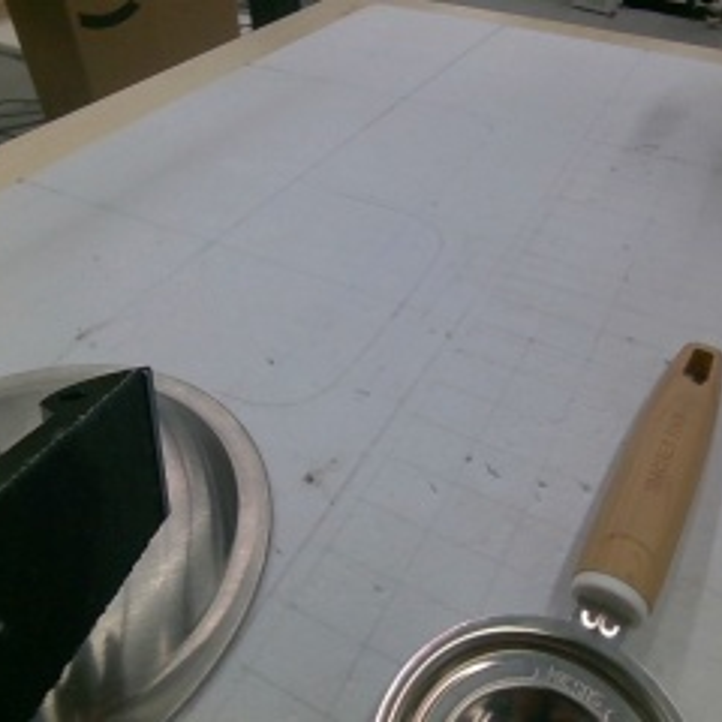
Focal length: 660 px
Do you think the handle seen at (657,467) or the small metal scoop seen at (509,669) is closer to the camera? Pretty sure it's the small metal scoop.
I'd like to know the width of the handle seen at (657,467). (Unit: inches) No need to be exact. roughly 1 in
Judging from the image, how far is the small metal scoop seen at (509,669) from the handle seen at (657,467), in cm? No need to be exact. 7 cm or so.
